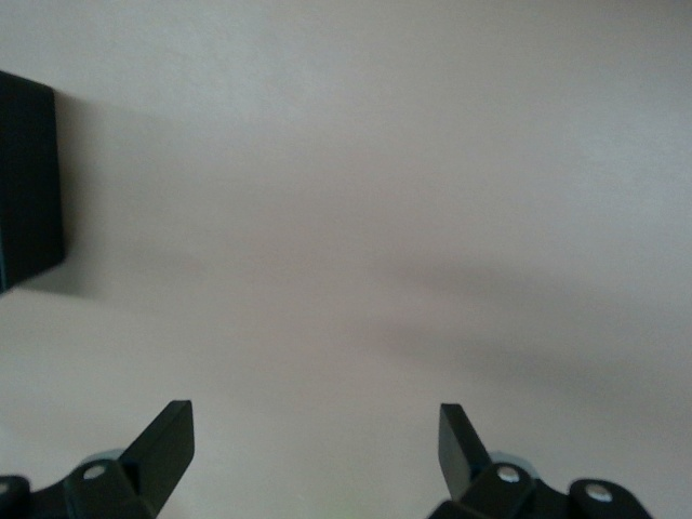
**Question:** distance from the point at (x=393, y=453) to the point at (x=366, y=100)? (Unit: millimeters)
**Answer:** ~465 mm

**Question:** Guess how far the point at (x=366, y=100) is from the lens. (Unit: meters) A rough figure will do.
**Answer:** ~0.47 m

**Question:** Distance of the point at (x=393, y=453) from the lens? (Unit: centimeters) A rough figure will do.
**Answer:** ~58 cm

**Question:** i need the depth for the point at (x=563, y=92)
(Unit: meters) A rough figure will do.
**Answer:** ~0.46 m

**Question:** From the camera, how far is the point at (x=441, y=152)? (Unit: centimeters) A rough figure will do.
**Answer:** ~48 cm

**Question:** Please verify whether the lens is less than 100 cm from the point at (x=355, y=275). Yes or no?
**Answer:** yes

